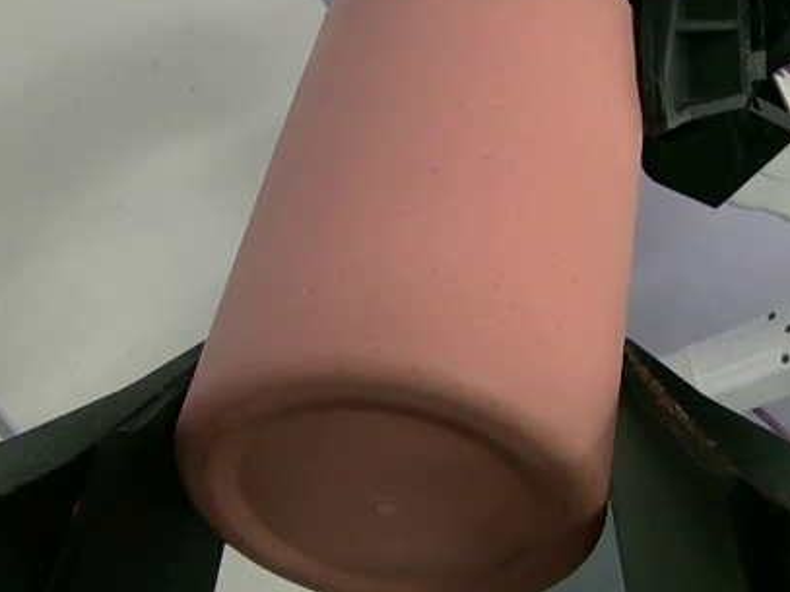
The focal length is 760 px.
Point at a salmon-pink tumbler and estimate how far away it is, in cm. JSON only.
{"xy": [395, 427], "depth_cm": 9.7}
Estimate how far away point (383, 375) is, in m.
0.092
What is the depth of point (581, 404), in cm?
10.2
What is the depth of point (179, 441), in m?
0.104
